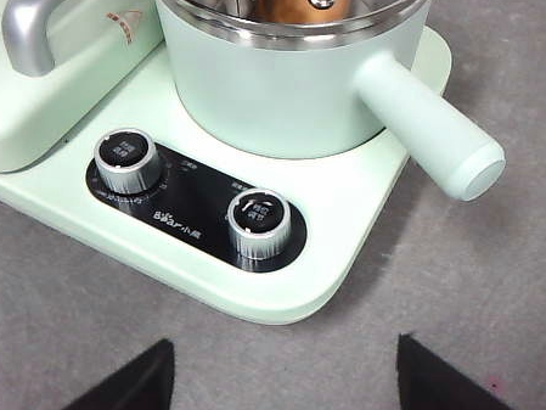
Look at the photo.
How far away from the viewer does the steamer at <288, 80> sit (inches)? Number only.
11.0
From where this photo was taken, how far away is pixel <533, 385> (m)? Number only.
0.302
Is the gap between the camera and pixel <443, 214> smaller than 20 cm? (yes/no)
no
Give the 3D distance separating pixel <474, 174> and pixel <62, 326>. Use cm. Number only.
24.3
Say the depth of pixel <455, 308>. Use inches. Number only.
13.0
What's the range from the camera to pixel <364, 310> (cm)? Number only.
32.9
